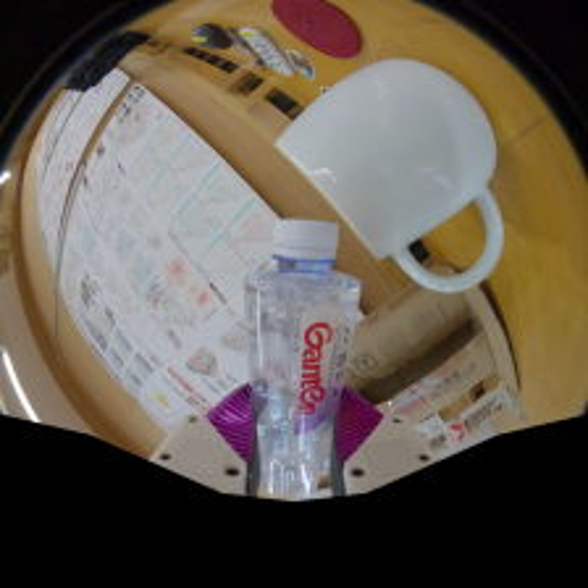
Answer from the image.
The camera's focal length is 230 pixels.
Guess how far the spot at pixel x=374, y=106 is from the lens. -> ~0.059 m.
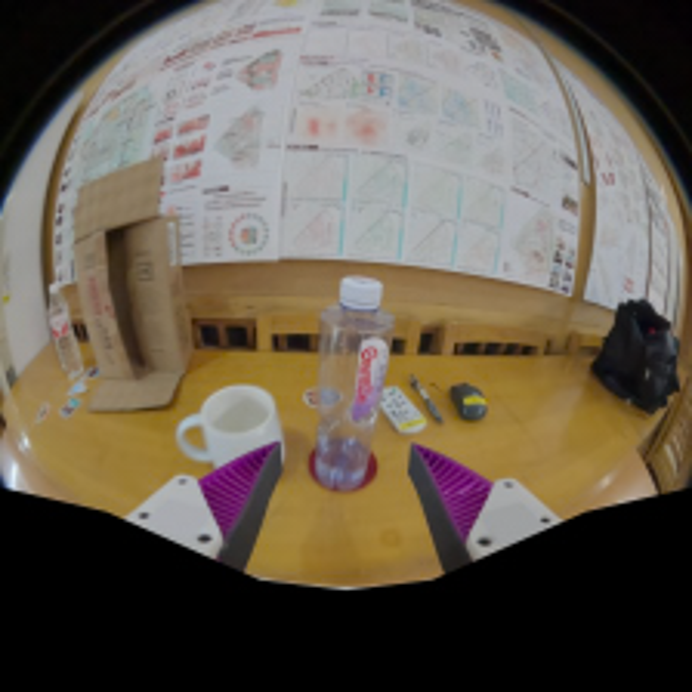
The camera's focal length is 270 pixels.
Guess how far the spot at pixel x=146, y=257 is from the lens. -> ~0.345 m.
